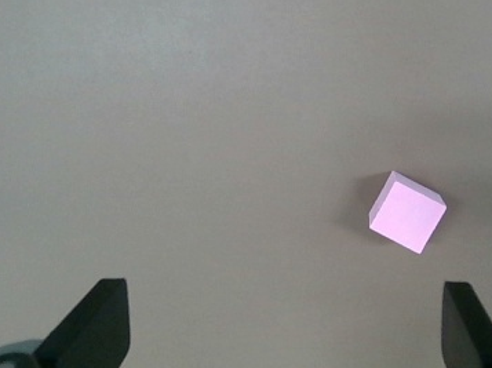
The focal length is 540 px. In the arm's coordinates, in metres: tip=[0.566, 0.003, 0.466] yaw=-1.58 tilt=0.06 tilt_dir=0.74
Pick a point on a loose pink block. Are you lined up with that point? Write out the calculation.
Loose pink block: at (408, 211)
Going straight down, the gripper lands at: (327, 145)
Error right in the image: about 0.089 m
Error up in the image: about -0.067 m
Image right, in the arm's axes = (cos(yaw), sin(yaw)) = (cos(-1.58), sin(-1.58)) = (-0.009, -1.000)
Image up, in the arm's axes = (-sin(yaw), cos(yaw)) = (1.000, -0.009)
Move = error right * image right + error up * image up = 0.089 * (-0.009, -1.000) + (-0.067) * (1.000, -0.009) = (-0.068, -0.088) m
Target = tip + move = (0.566, 0.003) + (-0.068, -0.088) = (0.498, -0.085) m
Distance to move = sqrt((-0.068)^2 + (-0.088)^2) = 0.111 m
Lined up (within 0.02 m)? 0.111 >= 0.02, so no
